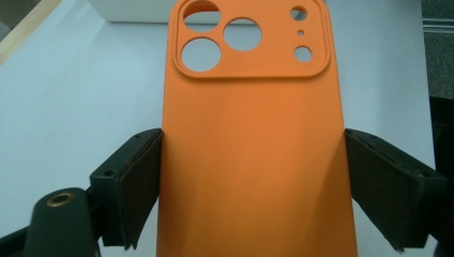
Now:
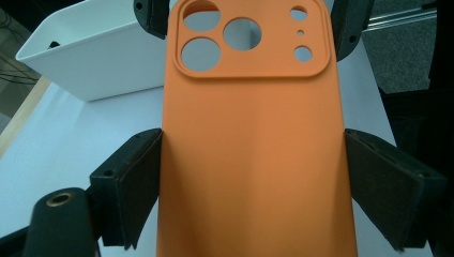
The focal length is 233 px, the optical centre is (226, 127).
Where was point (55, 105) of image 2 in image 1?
[71, 18]
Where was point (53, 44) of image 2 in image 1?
out of view
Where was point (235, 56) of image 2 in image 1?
moved
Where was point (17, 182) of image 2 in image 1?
[23, 88]
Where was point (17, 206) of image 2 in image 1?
[21, 111]
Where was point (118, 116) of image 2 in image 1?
[141, 44]
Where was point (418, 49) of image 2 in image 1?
[443, 63]
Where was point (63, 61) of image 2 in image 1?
out of view
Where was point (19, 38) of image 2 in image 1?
out of view
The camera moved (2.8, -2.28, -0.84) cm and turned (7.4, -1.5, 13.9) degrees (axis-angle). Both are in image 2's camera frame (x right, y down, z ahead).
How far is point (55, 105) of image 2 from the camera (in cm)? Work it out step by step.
In image 1: (71, 18)
Lens distortion: small
Corrected for the turn = (71, 18) rotated by (-7.4, 1.5, -13.9) degrees = (69, 91)
Disparity in x = 69 - 55 = 14 px
Pixels from centre = 69 - 226 = -157 px
Depth = (focal length × move right - pixels from centre × move ahead) / disparity = (233 × 2.8 - (-157) × (-0.84)) / 14 = (652.4 - 131.88) / 14 = 520.52 / 14 = 37.2 cm
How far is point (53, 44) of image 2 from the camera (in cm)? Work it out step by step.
In image 1: out of view, so can't triangulate
Estimated depth ≈ 32.4 cm
